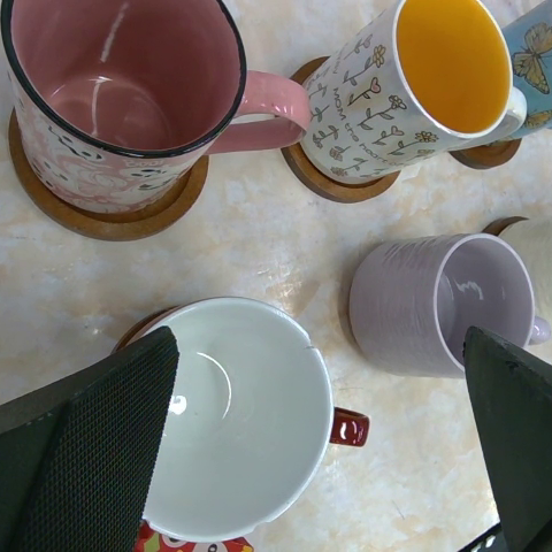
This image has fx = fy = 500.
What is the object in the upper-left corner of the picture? It is a pink mug with a dark rim and a patterned exterior.
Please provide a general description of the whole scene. Several mugs of various colours and patterns are arranged on a light, marbled surface, most of them on round wooden coasters. Two dark gripper jaws extend into the view from the lower left and lower right. The mugs whose interiors are clearly visible appear to be empty.
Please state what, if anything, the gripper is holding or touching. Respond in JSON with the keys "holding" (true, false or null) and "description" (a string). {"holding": null, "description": "The gripper's jaws are open, with nothing clearly grasped between them; it cannot be determined from this view whether either jaw is touching a mug."}
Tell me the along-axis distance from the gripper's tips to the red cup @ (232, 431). 35 millimeters
